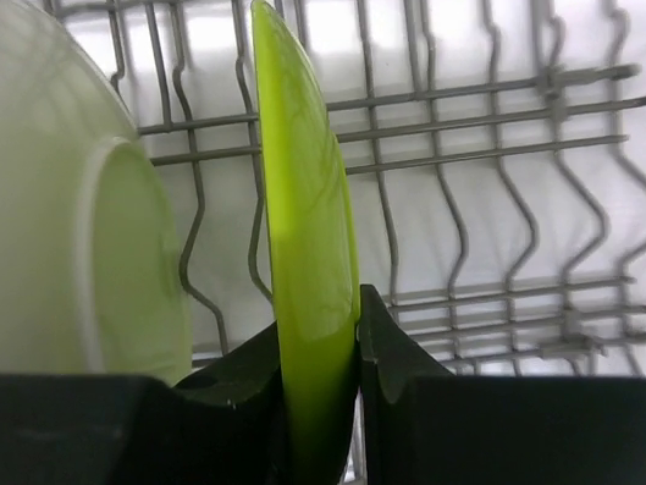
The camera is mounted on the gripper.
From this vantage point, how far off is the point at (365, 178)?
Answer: 23.4 cm or so.
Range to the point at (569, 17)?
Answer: Estimated at 21.8 cm.
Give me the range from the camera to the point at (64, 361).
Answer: It's about 11.4 cm away.
